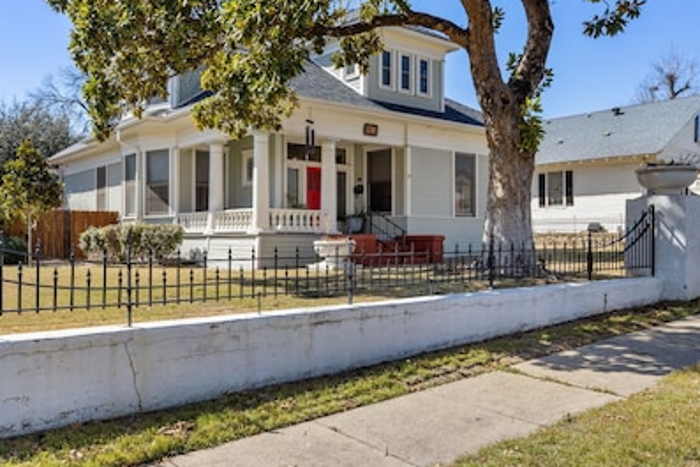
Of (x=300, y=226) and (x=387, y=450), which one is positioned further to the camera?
(x=300, y=226)

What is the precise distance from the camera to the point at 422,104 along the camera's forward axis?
2050 cm

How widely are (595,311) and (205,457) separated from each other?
24.3 feet

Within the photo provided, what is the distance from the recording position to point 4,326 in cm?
571

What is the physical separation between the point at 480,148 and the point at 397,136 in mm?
4040

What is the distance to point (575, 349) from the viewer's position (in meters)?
7.56

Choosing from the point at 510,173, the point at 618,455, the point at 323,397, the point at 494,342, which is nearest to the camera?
the point at 618,455

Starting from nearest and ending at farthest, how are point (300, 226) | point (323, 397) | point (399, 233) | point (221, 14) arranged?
point (323, 397) < point (221, 14) < point (300, 226) < point (399, 233)

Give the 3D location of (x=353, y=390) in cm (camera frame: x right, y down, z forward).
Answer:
(1, 145, 546)

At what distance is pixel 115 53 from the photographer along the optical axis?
32.5ft

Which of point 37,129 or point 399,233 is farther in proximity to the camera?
point 37,129

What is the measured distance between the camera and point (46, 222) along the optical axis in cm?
1952

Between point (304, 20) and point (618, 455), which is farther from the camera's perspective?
point (304, 20)

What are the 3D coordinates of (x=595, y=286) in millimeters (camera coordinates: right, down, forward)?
(3698, 811, 9577)

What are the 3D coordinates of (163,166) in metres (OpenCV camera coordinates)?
(-5.95, -2.13, 17.97)

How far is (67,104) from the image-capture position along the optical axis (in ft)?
132

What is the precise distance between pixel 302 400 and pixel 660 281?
822 cm

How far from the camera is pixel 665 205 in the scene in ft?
35.7

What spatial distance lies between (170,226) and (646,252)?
36.8 feet

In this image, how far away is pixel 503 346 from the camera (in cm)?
741

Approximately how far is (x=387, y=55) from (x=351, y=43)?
593cm

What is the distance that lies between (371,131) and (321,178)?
2253 mm

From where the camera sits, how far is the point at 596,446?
14.1 feet
